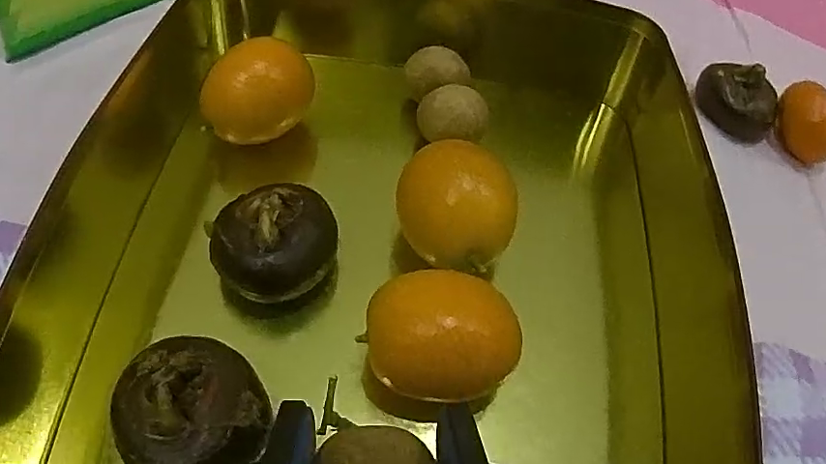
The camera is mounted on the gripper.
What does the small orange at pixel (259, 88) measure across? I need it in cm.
3.9
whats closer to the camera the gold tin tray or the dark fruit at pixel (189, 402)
dark fruit
